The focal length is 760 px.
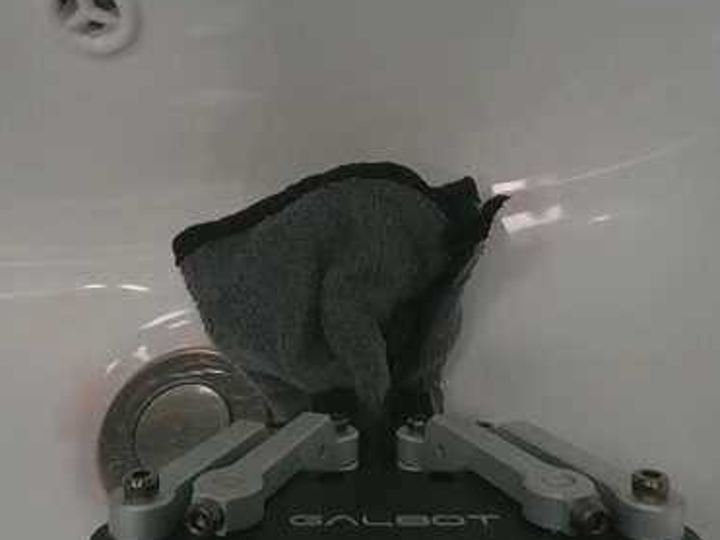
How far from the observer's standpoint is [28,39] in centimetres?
23.1

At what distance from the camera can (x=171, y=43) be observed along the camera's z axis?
0.23 metres

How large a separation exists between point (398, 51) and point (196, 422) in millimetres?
143

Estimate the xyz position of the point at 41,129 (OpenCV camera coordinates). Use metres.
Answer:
(-0.111, -0.049, 0.256)

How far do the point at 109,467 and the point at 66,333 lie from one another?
0.182 ft

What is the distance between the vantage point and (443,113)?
0.805ft

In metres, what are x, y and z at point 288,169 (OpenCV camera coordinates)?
(-0.026, -0.035, 0.264)

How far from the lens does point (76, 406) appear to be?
0.906 feet

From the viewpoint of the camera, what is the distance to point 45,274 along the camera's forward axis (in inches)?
11.40

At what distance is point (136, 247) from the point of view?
285 mm

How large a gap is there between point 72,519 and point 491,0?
218mm

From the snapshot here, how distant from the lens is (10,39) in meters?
0.23

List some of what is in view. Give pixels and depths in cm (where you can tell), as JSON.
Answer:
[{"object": "towel", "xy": [344, 298]}, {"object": "chrome drain plug", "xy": [169, 418], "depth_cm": 26.7}]

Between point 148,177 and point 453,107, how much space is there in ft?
0.36

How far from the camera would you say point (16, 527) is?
0.26 m
